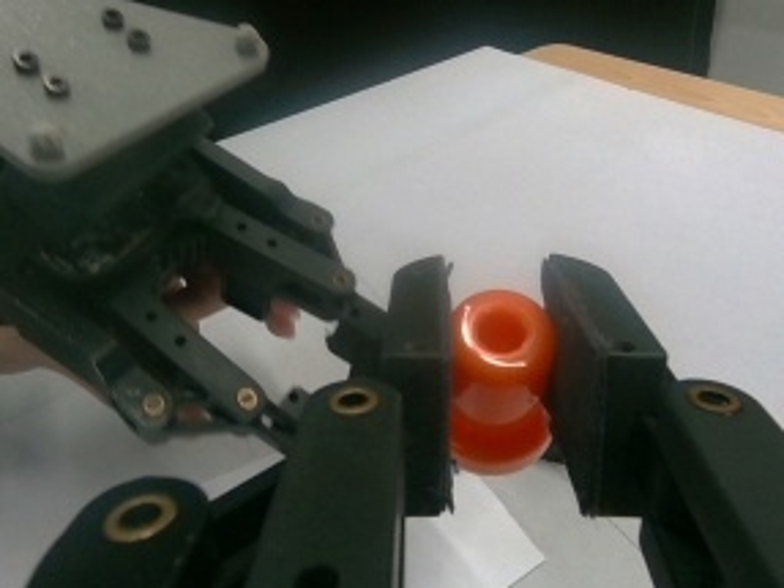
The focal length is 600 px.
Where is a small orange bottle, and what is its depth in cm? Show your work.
Location: (504, 329)
Opposite edges: (500, 472), (506, 292)
Size in pixels = sqrt((506 - 500)^2 + (472 - 292)^2) = 180 px
Real size: about 2.9 cm
Distance from the camera = focal length * real size / size in pixels = 600 * 2.9 / 180 = 9.7 cm
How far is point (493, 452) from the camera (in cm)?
9.5
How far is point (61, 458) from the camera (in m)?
0.261
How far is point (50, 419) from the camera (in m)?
0.279
